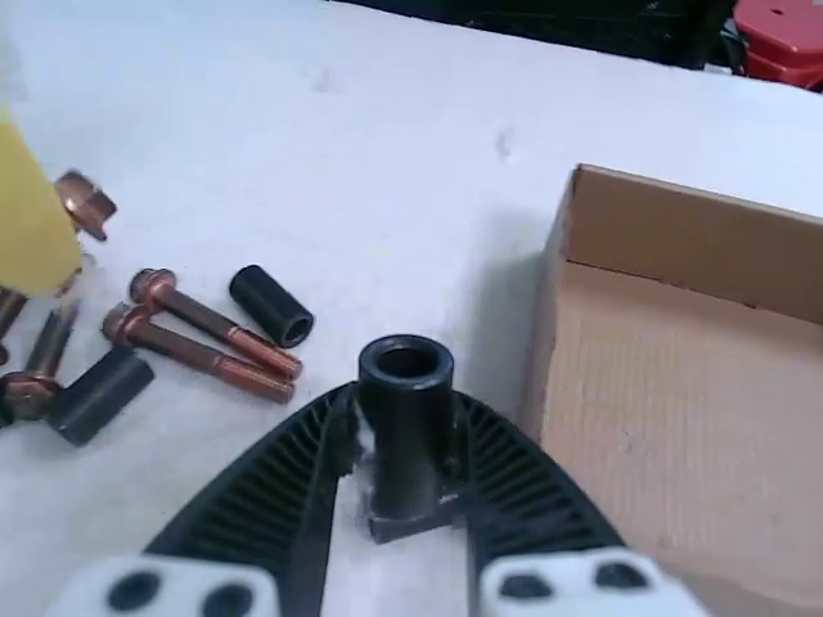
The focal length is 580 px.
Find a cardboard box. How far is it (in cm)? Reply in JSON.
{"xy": [675, 397], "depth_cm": 22.9}
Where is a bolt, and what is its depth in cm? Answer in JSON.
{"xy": [126, 324], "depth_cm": 21.8}
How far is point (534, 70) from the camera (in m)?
0.379
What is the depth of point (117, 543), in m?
0.182
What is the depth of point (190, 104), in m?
0.327
